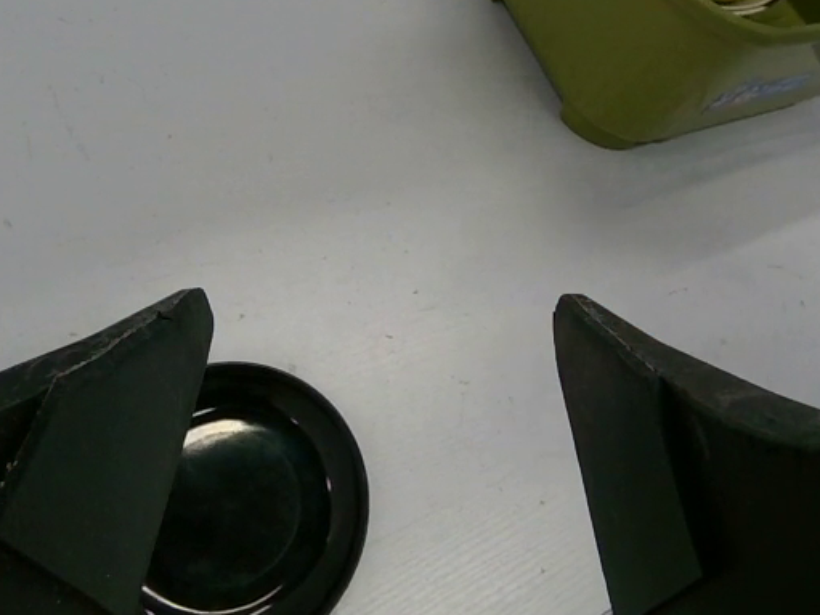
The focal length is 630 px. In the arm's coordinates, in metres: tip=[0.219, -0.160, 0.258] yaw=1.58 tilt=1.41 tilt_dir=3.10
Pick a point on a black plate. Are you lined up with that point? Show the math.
Black plate: at (246, 503)
Where the gripper would land, going straight down: (265, 466)
Offset right in the picture ≈ -0.008 m
Offset up in the picture ≈ -0.019 m
Picture right, in the arm's axes = (cos(yaw), sin(yaw)) = (cos(1.58), sin(1.58)) = (-0.009, 1.000)
Picture up, in the arm's axes = (-sin(yaw), cos(yaw)) = (-1.000, -0.009)
Move = offset right × picture right + offset up × picture up = -0.008 × (-0.009, 1.000) + (-0.019) × (-1.000, -0.009) = (0.019, -0.008) m
New position = tip + move = (0.219, -0.160) + (0.019, -0.008) = (0.238, -0.168) m
Length of the move = √(0.019² + (-0.008)²) = 0.021 m
Lined up (within 0.02 m)? 0.021 ≥ 0.02, so no
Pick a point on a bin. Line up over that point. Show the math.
Bin: at (655, 37)
Where the gripper would land, going straight down: (265, 466)
Offset right in the picture ≈ 0.216 m
Offset up in the picture ≈ 0.268 m
Picture right, in the arm's axes = (cos(yaw), sin(yaw)) = (cos(1.58), sin(1.58)) = (-0.009, 1.000)
Picture up, in the arm's axes = (-sin(yaw), cos(yaw)) = (-1.000, -0.009)
Move = offset right × picture right + offset up × picture up = 0.216 × (-0.009, 1.000) + 0.268 × (-1.000, -0.009) = (-0.270, 0.214) m
New position = tip + move = (0.219, -0.160) + (-0.270, 0.214) = (-0.051, 0.054) m
Length of the move = √((-0.270)² + 0.214²) = 0.345 m
Lined up already (within 0.02 m)? 0.345 ≥ 0.02, so no
